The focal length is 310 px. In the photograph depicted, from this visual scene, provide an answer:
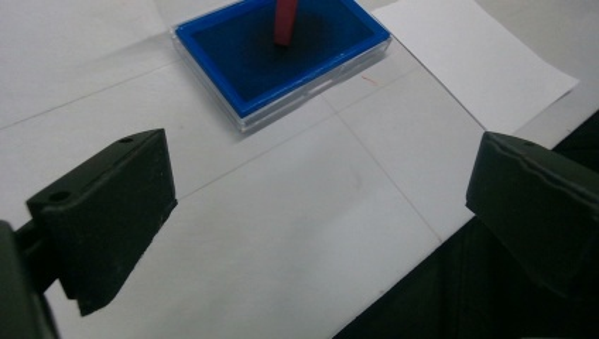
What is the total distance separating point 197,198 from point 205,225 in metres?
0.017

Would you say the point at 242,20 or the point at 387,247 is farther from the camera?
the point at 242,20

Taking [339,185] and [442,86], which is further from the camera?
[442,86]

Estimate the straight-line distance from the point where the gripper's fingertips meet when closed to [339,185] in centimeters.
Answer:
8.6

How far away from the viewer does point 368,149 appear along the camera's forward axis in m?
0.204

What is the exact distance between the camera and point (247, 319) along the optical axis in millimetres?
153

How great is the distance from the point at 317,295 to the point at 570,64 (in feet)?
0.972

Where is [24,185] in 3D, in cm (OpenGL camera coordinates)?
(-14.8, -0.9, -16.4)

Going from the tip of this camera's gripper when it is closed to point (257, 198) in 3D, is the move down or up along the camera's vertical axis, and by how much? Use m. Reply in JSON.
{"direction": "down", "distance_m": 0.021}

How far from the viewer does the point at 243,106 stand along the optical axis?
7.33 inches

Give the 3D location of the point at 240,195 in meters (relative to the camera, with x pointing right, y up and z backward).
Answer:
(-0.034, -0.015, -0.179)

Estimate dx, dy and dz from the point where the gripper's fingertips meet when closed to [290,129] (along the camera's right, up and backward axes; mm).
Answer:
(-11, 22, -94)

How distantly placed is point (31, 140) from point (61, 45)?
0.242 feet

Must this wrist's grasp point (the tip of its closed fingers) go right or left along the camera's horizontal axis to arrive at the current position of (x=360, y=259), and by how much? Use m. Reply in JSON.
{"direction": "right", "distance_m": 0.030}

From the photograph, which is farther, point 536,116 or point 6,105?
point 536,116

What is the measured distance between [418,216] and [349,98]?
0.307 feet

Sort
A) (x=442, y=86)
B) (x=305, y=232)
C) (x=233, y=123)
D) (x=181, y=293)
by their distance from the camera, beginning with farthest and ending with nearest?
(x=442, y=86), (x=233, y=123), (x=305, y=232), (x=181, y=293)

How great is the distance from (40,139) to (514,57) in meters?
0.354

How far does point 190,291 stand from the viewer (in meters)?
0.154

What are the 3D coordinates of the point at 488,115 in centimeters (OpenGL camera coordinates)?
(14.2, 4.1, -23.0)

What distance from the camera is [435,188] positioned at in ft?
0.651

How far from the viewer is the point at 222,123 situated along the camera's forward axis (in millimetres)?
197

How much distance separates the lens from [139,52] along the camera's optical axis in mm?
212

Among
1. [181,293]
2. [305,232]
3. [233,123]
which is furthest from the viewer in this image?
[233,123]

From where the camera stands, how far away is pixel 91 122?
0.606 ft

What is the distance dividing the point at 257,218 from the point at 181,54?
13.1 cm

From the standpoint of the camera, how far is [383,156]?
203 mm
